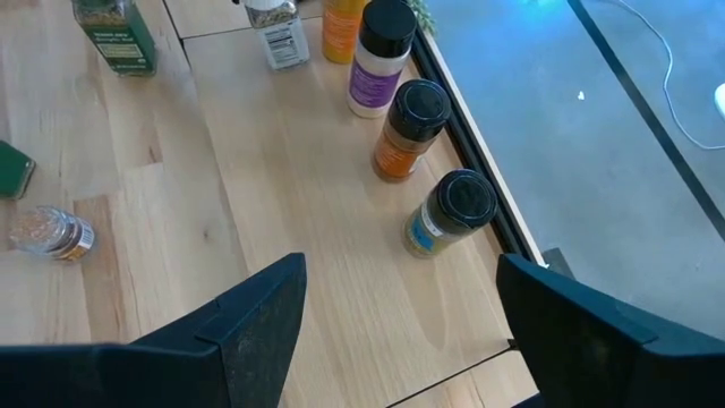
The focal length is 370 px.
Operator: Sweeping a vertical line from the image's left edge toward its right, would it reach the green-labelled jar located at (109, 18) before the cap located at (389, 24)?
Robot: yes
Operator: If the green-labelled jar started tipping sideways toward the cap located at (389, 24), which side of the green-labelled jar, left or right as the camera sees it, would need a brace?
Robot: right
